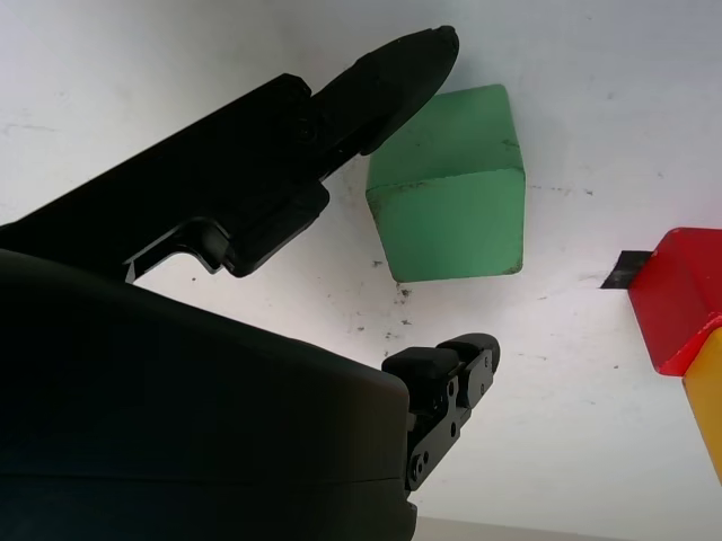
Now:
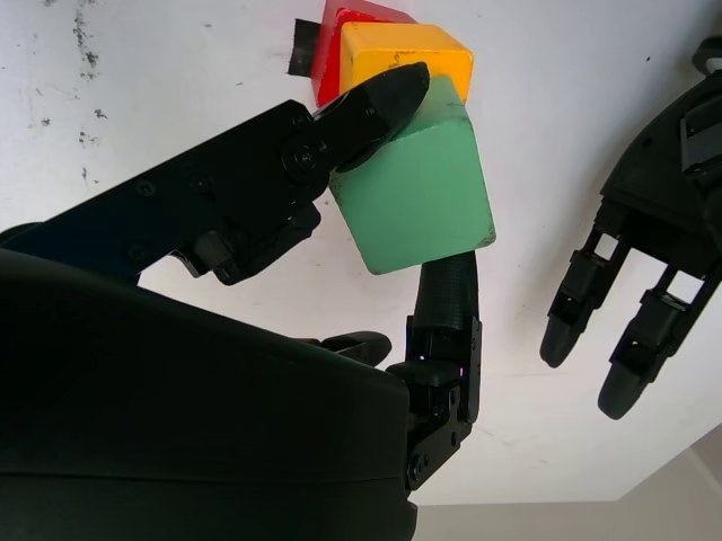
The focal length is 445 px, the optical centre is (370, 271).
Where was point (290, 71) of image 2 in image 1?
[603, 286]
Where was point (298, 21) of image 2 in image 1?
[624, 252]
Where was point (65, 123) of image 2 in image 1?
[376, 328]
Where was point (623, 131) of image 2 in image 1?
out of view
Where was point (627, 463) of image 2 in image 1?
out of view
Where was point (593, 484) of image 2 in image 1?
out of view
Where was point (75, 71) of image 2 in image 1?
[390, 301]
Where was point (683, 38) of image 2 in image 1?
out of view
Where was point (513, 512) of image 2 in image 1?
out of view
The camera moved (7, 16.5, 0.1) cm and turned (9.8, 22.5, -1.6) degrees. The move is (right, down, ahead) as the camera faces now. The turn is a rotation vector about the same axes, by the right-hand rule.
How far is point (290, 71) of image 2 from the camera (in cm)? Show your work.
In image 1: (603, 286)
Lens distortion: small
With the camera's turn undone = (603, 286) rotated by (-9.8, -22.5, 1.6) degrees = (411, 362)
Parallax in y = 362 - 71 = 291 px
Pixels from centre = 362 - 271 = 91 px
Depth = (focal length * move down - pixels from centre * move ahead) / parallax = (445 * 16.5 - 91 * 0.1) / 291 = (7342.5 - 9.1) / 291 = 7333.4 / 291 = 25.2 cm
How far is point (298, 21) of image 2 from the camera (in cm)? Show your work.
In image 1: (624, 252)
Lens distortion: small
With the camera's turn undone = (624, 252) rotated by (-9.8, -22.5, 1.6) degrees = (427, 331)
Parallax in y = 331 - 21 = 310 px
Pixels from centre = 331 - 271 = 60 px
Depth = (focal length * move down - pixels from centre * move ahead) / parallax = (445 * 16.5 - 60 * 0.1) / 310 = (7342.5 - 6) / 310 = 7336.5 / 310 = 23.7 cm
